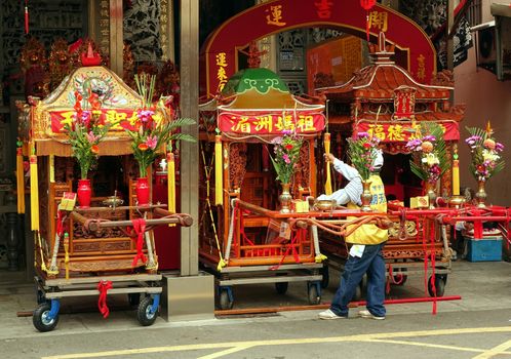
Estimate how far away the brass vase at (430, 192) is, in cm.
1127.0
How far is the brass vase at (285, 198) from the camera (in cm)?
1064.1
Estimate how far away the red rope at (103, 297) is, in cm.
1069.5
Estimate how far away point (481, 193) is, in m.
11.33
